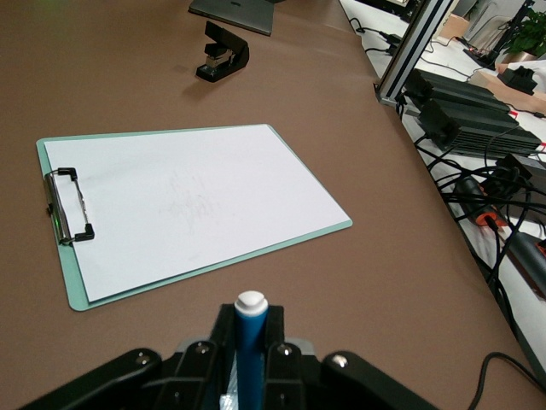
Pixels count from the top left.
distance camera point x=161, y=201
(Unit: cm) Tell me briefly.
34.8 centimeters or so.
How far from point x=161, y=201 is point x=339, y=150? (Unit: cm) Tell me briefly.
Close to 30.6 centimeters.
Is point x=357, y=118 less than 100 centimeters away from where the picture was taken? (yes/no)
Yes.
